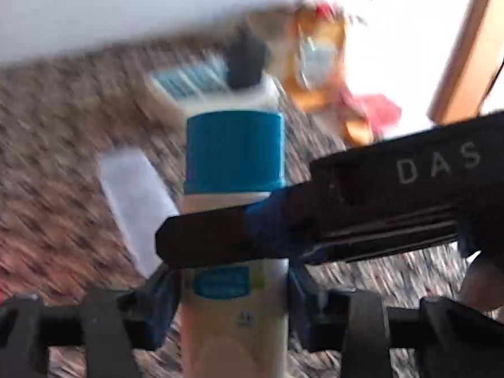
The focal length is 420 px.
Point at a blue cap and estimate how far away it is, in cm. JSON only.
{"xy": [234, 153], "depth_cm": 13.4}
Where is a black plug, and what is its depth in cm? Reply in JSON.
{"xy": [246, 61], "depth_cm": 51.1}
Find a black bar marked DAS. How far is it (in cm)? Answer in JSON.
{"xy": [430, 187], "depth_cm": 9.1}
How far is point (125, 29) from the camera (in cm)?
68.7
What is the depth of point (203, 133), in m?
0.136
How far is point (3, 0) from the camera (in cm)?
53.7
